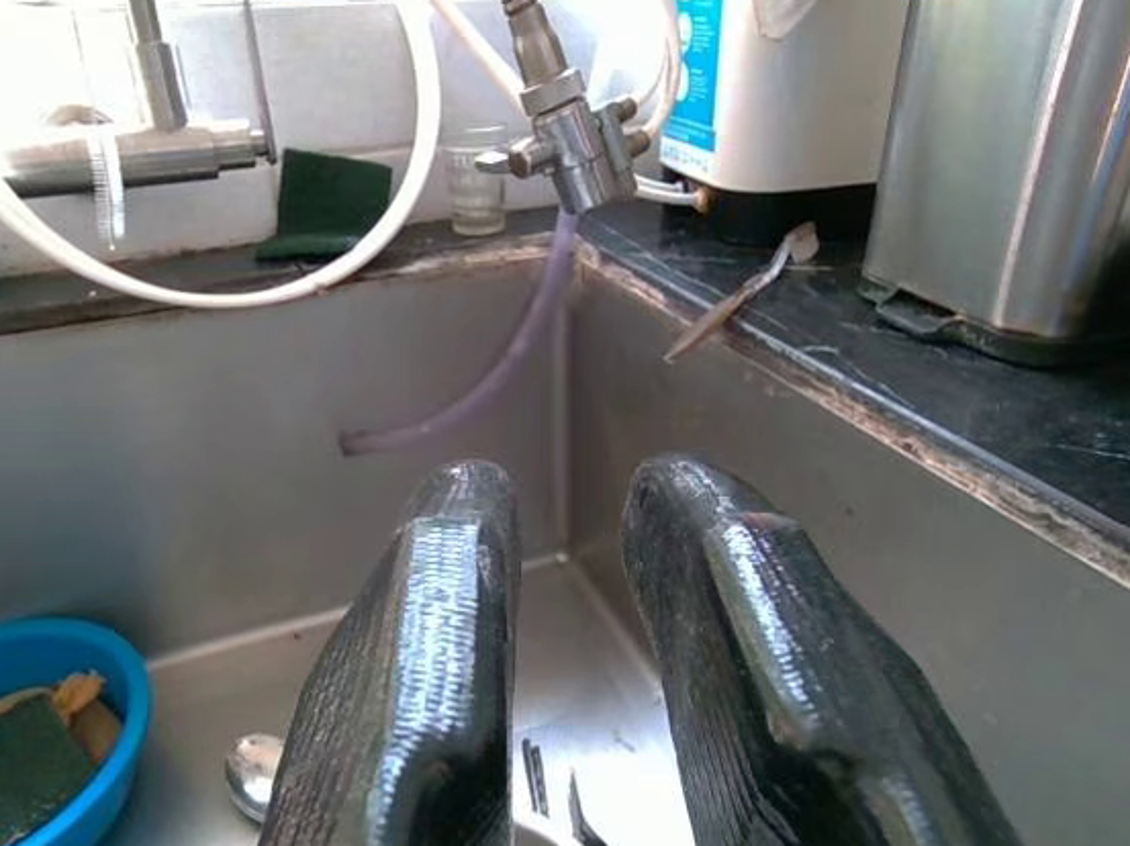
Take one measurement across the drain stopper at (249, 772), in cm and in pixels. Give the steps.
Real size ≈ 3.9 cm
Edges: (240, 809), (259, 734)
Size in the image = sqrt((259 - 240)^2 + (809 - 734)^2) = 77 px
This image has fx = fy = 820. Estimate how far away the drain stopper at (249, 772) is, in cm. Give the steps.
Distance = focal length * real size / size in the image = 820 * 3.9 / 77 = 41.5 cm
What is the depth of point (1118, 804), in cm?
21.8
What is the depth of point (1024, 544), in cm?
23.1
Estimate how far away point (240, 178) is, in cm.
44.8
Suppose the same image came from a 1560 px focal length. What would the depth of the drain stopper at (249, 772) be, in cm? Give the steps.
Distance = focal length * real size / size in the image = 1560 * 3.9 / 77 = 79.0 cm
